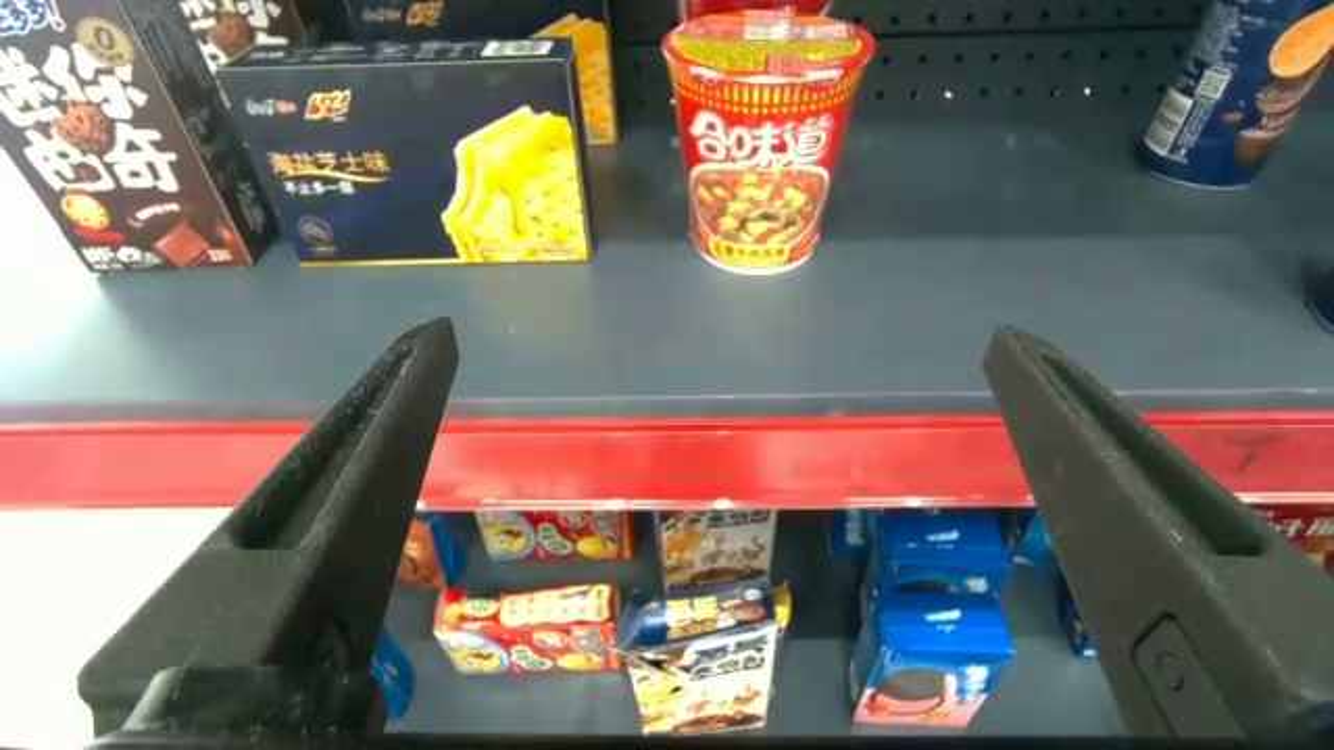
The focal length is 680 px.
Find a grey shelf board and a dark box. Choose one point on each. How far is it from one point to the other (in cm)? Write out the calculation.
Grey shelf board: pixel (1003, 221), depth ≈ 37.9 cm
Dark box: pixel (413, 136), depth ≈ 31.9 cm
Offset in the image plane ≈ 30.9 cm
Depth offset = 37.9 - 31.9 = 6.0 cm
Total distance = √(offset in the image plane² + depth offset²) = √(30.9² + 6.0²) = 31.5 cm
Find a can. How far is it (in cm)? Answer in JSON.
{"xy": [1253, 65], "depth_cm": 35.7}
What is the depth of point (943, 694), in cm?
49.5
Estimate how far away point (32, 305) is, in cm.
34.6
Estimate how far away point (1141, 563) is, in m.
0.08
